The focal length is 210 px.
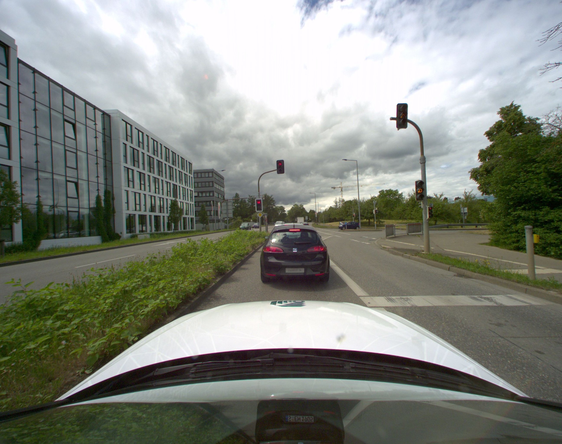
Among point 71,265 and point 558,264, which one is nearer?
point 558,264

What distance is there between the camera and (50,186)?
2655cm

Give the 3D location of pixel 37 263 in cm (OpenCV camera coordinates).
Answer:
(-1074, 183, 914)

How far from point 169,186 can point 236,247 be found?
4331 cm

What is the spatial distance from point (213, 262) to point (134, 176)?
118 feet

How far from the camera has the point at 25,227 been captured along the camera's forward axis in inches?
790

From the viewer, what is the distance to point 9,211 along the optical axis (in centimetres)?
1414

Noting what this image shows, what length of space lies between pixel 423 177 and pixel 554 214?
477 centimetres

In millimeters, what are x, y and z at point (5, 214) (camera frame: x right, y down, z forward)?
(-18605, -420, 13997)

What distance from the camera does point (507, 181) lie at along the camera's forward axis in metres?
10.4

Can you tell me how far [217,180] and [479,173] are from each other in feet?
239

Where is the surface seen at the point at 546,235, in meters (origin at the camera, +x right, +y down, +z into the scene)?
(10.40, 0.60, 8.35)

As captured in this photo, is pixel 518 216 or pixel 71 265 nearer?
pixel 71 265

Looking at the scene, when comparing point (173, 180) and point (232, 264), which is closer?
point (232, 264)

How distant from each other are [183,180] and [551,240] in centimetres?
5506

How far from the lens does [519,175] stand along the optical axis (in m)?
9.77

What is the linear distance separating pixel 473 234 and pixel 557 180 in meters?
11.6

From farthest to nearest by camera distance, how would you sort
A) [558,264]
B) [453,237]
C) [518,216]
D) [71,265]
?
1. [453,237]
2. [518,216]
3. [71,265]
4. [558,264]

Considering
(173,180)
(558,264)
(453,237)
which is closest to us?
(558,264)

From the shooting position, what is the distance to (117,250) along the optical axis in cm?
1311

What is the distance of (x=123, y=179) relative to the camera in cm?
3125

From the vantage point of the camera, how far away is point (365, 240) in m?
16.4

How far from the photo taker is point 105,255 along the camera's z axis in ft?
35.3
